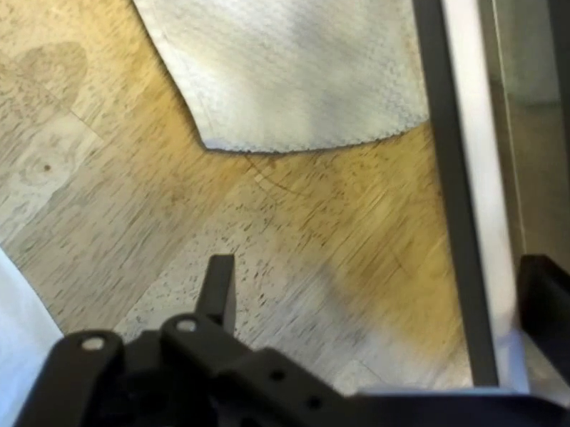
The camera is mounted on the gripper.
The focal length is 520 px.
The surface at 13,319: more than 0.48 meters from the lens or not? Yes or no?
no
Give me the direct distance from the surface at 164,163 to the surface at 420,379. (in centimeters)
Roughly 22.2 centimeters in a straight line.
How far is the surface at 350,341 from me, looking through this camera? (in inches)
I'd say 12.7 inches.
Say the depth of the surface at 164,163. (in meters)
The camera is 0.263 meters from the surface at 164,163.
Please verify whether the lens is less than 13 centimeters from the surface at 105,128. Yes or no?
no
